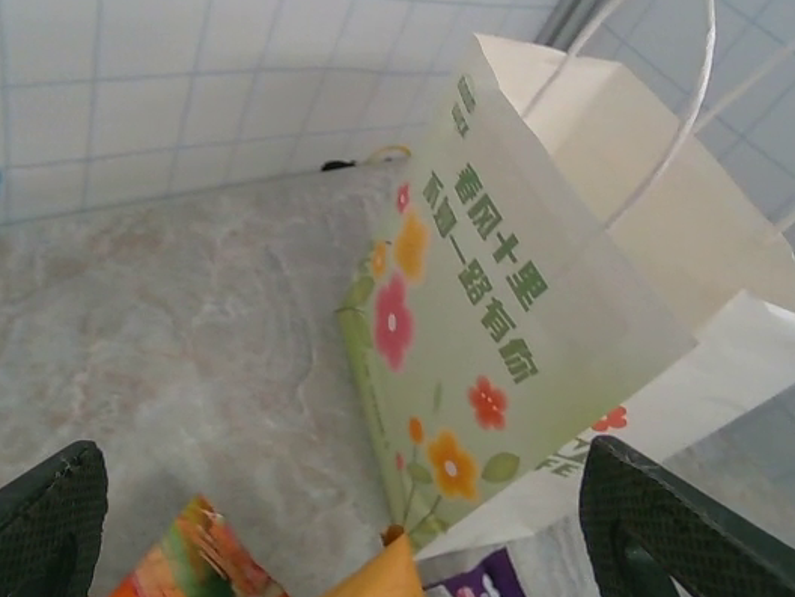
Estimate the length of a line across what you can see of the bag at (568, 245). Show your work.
Actual span ~ 28.8 cm
Edges: (343, 331), (733, 183)
Span in the image = sqrt((733 - 343)**2 + (331 - 183)**2) = 417 px
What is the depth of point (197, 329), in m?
0.458
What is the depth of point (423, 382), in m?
0.369
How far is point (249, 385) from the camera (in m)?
0.441
